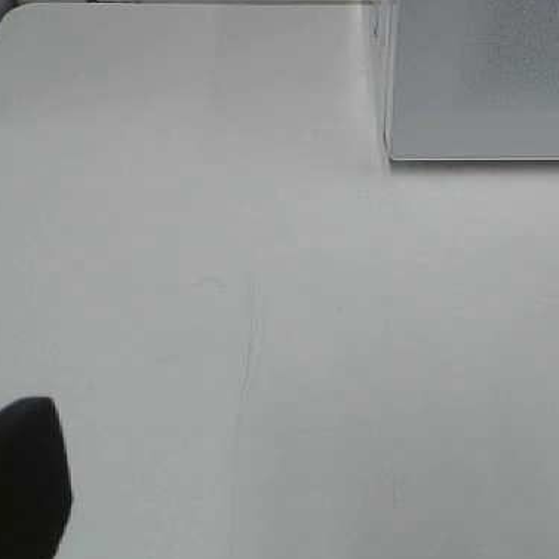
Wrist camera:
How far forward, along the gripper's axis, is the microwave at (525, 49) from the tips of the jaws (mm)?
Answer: 387mm
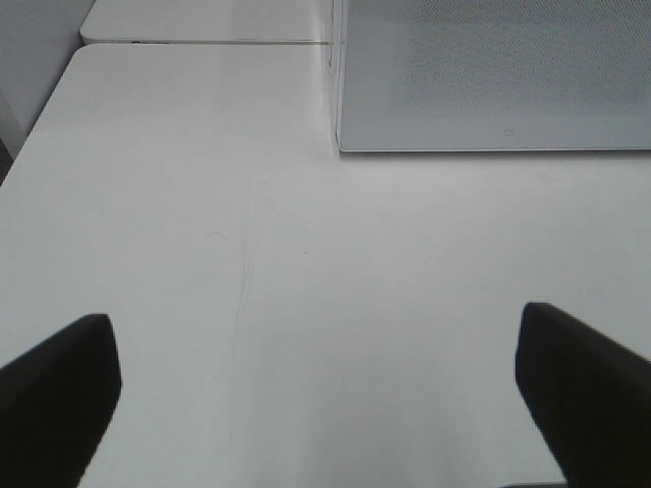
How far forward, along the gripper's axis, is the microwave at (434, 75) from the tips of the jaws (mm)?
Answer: 388mm
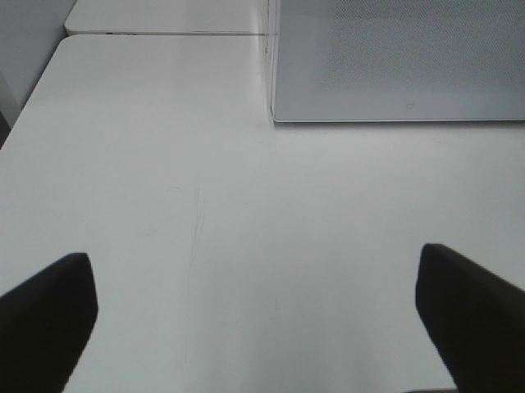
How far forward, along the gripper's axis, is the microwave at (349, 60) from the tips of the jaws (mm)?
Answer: 387mm
